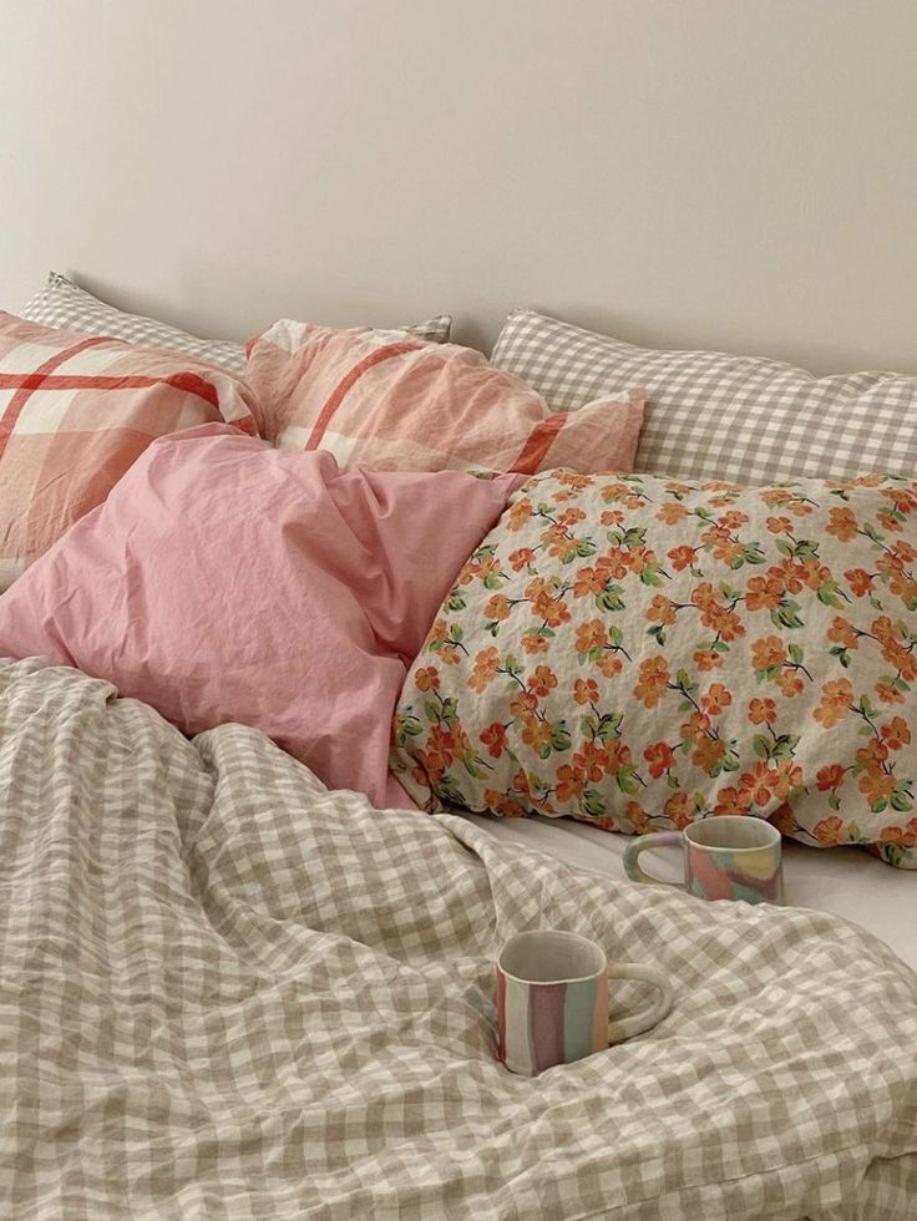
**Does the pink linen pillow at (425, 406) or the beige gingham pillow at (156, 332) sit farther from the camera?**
beige gingham pillow

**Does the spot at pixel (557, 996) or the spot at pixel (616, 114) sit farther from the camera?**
spot at pixel (616, 114)

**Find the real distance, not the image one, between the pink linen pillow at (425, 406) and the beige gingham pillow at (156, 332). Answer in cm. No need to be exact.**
68

